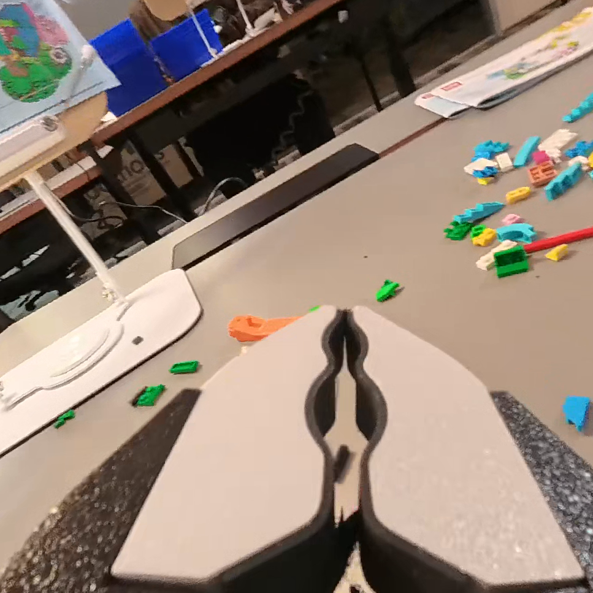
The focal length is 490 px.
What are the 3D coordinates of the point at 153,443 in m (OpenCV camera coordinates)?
(-0.024, 0.026, 0.084)

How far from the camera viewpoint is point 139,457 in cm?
8.1

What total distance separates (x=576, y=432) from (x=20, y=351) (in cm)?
58.3

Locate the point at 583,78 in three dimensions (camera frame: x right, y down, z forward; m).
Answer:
(0.252, -0.185, 0.430)

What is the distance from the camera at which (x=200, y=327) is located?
1.315ft

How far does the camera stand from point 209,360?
1.140ft

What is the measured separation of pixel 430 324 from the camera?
0.845ft

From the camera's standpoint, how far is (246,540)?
6.5 cm

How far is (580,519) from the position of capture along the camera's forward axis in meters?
0.064

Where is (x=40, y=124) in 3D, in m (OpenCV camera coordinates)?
(-0.190, -0.124, 0.414)

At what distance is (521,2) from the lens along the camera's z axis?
3856 mm

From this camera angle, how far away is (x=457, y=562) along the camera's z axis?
6.0cm

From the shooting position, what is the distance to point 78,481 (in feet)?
0.996
